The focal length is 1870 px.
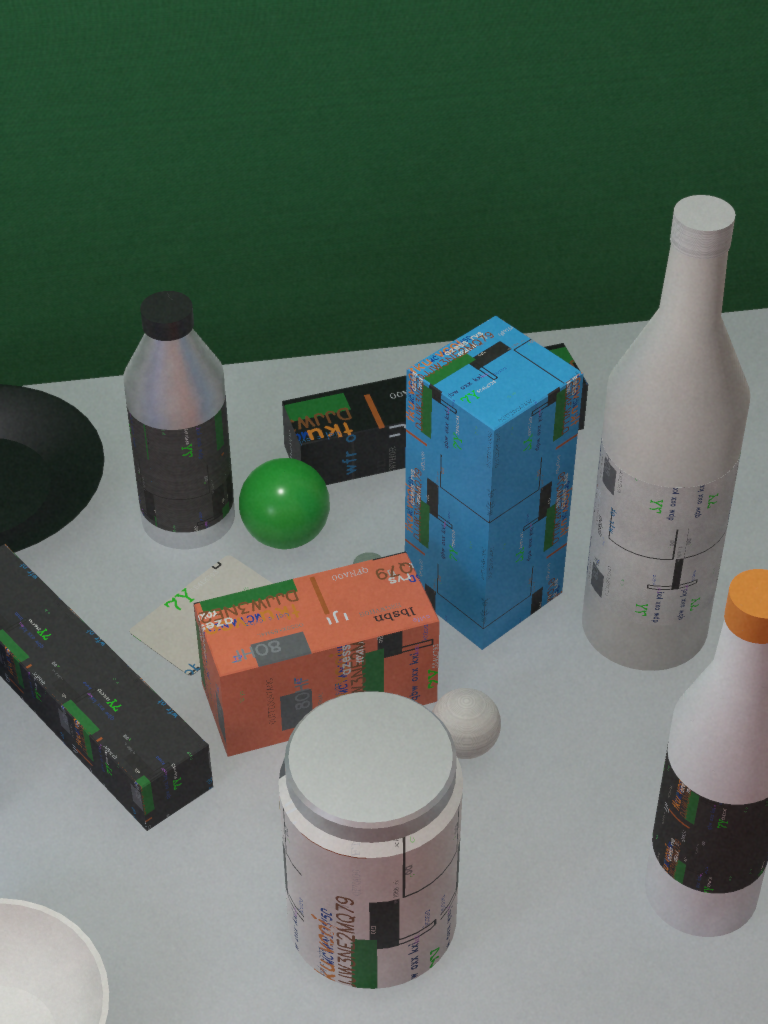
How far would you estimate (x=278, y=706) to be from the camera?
3.416 feet

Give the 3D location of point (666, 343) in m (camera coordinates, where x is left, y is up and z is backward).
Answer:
(-0.145, 0.086, -0.958)

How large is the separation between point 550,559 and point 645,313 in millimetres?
432

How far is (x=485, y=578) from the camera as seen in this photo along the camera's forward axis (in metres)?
1.070

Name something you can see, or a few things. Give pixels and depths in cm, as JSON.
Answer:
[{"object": "bottle", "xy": [717, 780], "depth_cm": 88.4}]

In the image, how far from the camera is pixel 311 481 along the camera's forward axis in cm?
114.5

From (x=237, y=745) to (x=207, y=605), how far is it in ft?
0.267

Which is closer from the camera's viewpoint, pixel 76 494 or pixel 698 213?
pixel 698 213

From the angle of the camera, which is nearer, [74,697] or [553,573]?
[74,697]

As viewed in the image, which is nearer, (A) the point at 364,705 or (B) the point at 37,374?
(A) the point at 364,705

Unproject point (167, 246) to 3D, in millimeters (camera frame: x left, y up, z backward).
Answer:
(158, 194, -1368)

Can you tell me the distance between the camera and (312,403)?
1210mm

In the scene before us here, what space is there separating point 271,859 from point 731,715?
0.280 m

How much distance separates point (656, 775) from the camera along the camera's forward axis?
1.049m

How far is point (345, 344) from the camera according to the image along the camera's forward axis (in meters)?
1.460

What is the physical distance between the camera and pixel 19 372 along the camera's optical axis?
1.427m

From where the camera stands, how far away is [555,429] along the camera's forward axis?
1.034 m

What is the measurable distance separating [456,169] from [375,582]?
424mm
